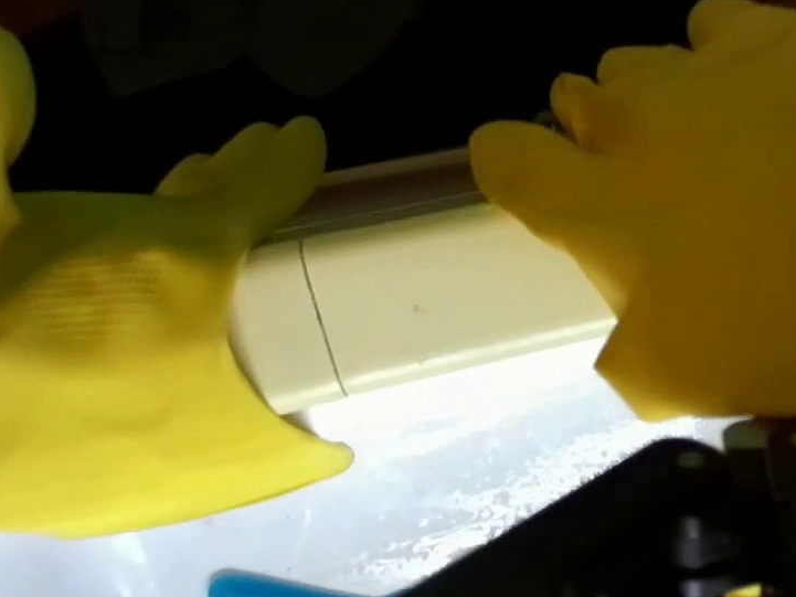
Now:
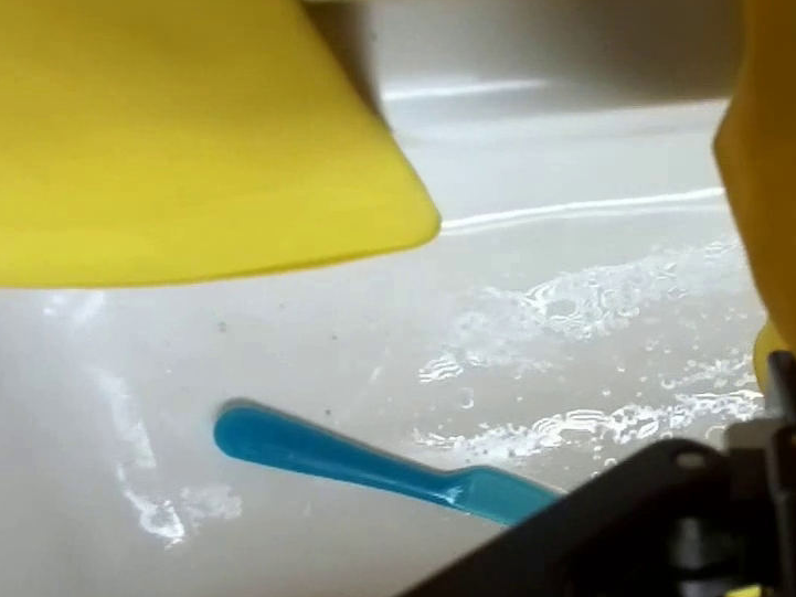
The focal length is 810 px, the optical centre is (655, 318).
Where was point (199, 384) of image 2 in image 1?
[196, 562]
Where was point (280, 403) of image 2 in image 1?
[255, 567]
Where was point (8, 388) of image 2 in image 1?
[66, 587]
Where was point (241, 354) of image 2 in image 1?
[225, 538]
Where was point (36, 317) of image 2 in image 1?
hidden
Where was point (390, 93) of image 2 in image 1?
[318, 428]
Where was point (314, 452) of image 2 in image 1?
out of view
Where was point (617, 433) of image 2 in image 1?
hidden
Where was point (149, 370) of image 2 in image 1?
[160, 558]
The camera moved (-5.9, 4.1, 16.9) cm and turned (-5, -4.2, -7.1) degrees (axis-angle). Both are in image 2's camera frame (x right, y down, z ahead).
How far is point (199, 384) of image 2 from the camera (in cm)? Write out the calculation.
In image 1: (196, 562)
Lens distortion: small
Without the rotation = (196, 562) rotated by (5, 4.2, 7.1) degrees = (258, 428)
Shift in x = 258 − 199 = 59 px
Pixels from centre = 258 − 655 = -397 px
Depth = (focal length × move right − pixels from centre × move ahead) / shift = (810 × (-5.9) − (-397) × 16.9) / 59 = (-4779 − (-6709.3)) / 59 = 1930.3 / 59 = 32.7 cm
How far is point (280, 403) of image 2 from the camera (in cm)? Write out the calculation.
In image 1: (255, 567)
Lens distortion: small
Without the rotation = (255, 567) rotated by (5, 4.2, 7.1) degrees = (312, 440)
Shift in y = 440 − 403 = 37 px
Pixels from centre = 440 − 318 = 122 px
Depth = (focal length × move down − pixels from centre × move ahead) / shift = (810 × 4.1 − 122 × 16.9) / 37 = (3321 − 2061.8) / 37 = 1259.2 / 37 = 34.0 cm
